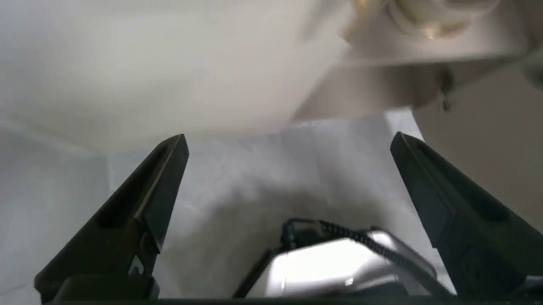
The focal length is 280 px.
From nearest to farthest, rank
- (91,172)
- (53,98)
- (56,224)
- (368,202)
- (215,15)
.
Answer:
(215,15), (53,98), (56,224), (91,172), (368,202)

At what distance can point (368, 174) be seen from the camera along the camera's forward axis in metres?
0.808

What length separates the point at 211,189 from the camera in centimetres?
71.9

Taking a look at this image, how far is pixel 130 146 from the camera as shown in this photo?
54.1 cm

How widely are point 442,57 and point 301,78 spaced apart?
9.61 inches

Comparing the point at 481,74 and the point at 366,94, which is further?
the point at 366,94

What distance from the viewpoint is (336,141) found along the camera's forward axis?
2.635 ft

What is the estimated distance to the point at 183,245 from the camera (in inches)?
27.14

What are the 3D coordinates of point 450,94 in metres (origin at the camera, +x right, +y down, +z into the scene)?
(0.398, -0.137, 0.604)

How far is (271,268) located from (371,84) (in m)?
0.510

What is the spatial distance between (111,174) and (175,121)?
0.347 m

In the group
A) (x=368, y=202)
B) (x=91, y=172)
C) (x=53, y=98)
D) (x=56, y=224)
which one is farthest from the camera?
(x=368, y=202)

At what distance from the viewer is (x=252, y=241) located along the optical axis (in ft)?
2.372

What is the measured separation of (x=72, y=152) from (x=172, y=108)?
10.33 inches

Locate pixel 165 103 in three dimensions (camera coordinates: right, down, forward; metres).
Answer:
(-0.140, -0.070, 0.366)

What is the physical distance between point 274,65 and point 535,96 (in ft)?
1.529

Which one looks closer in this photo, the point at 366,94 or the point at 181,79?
the point at 181,79

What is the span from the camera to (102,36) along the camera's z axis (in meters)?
0.208

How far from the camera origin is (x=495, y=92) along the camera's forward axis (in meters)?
0.517

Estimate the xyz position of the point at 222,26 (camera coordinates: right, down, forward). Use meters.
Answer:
(-0.041, -0.109, 0.230)

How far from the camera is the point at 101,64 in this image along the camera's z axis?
245 millimetres

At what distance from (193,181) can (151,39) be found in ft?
1.723
